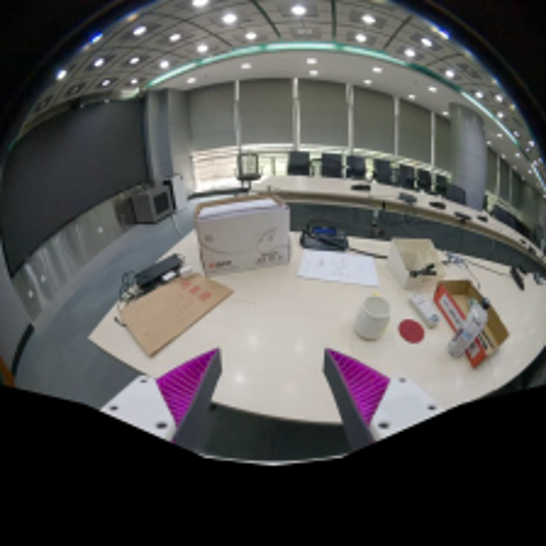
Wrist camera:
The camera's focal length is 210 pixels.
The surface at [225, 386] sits 0.4 meters from the camera.
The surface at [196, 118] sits 4.0 meters from the camera.
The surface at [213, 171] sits 4.8 meters from the camera.
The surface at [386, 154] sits 4.4 meters from the camera.
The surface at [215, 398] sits 0.4 meters from the camera.
